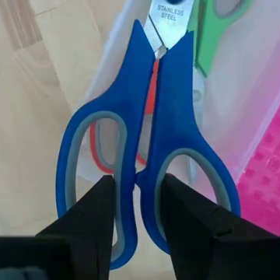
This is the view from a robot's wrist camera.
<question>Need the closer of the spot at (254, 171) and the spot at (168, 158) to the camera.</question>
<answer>spot at (168, 158)</answer>
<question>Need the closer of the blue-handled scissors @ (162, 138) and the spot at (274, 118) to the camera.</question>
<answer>blue-handled scissors @ (162, 138)</answer>
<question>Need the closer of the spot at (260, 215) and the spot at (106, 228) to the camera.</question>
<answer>spot at (106, 228)</answer>
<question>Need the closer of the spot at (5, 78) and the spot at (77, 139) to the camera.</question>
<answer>spot at (77, 139)</answer>
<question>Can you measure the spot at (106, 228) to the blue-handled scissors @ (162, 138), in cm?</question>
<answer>3.9</answer>
